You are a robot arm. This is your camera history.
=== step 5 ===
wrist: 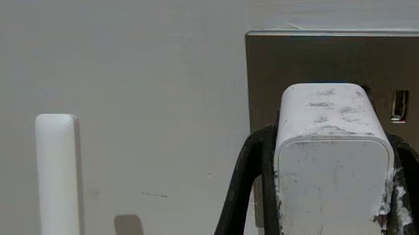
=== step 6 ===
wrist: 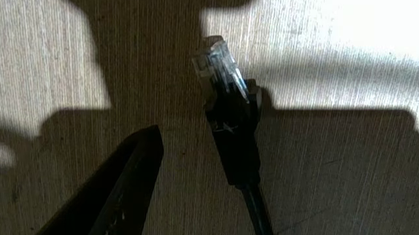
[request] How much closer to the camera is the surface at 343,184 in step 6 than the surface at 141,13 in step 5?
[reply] 61 mm
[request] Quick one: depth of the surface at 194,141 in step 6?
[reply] 147 mm
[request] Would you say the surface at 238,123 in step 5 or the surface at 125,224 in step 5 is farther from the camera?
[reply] the surface at 125,224 in step 5
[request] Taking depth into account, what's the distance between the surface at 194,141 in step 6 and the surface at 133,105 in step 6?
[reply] 22 mm
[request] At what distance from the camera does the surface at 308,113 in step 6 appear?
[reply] 136 mm
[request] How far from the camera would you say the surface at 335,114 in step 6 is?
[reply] 134 mm
